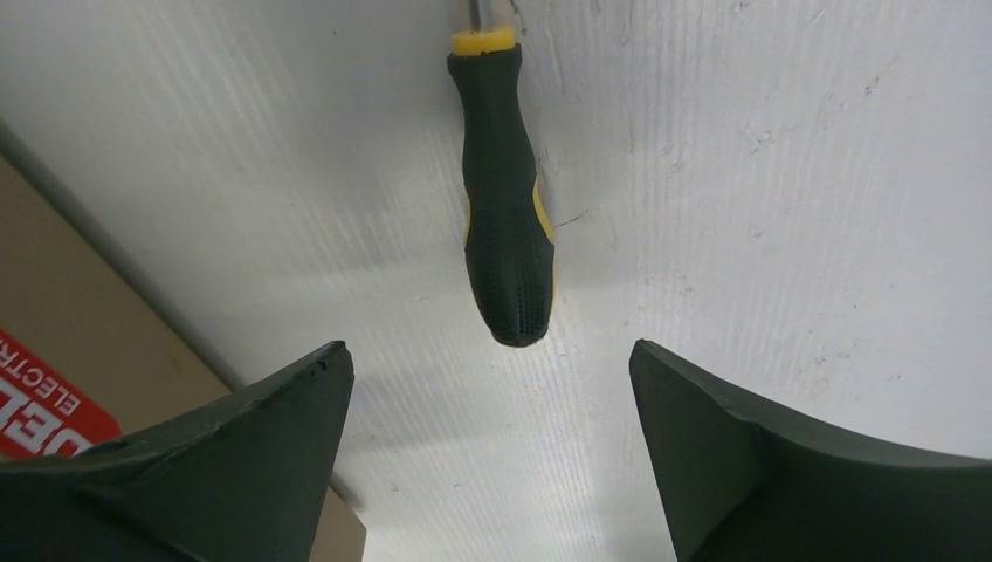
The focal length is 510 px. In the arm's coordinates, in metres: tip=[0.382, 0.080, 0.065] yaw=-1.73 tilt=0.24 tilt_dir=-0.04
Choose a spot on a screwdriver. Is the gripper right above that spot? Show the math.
Screwdriver: at (503, 234)
Going straight down, the gripper lands at: (494, 306)
Offset right in the image ≈ 0.002 m
Offset up in the image ≈ 0.024 m
Image right, in the arm's axes = (cos(yaw), sin(yaw)) = (cos(-1.73), sin(-1.73)) = (-0.159, -0.987)
Image up, in the arm's axes = (-sin(yaw), cos(yaw)) = (0.987, -0.159)
Move = offset right · image right + offset up · image up = 0.002 · (-0.159, -0.987) + 0.024 · (0.987, -0.159) = (0.023, -0.006) m
Target = tip + move = (0.382, 0.080) + (0.023, -0.006) = (0.405, 0.074) m
Distance to move = √(0.023² + (-0.006)²) = 0.024 m
Lined up (within 0.02 m)? 0.024 ≥ 0.02, so no
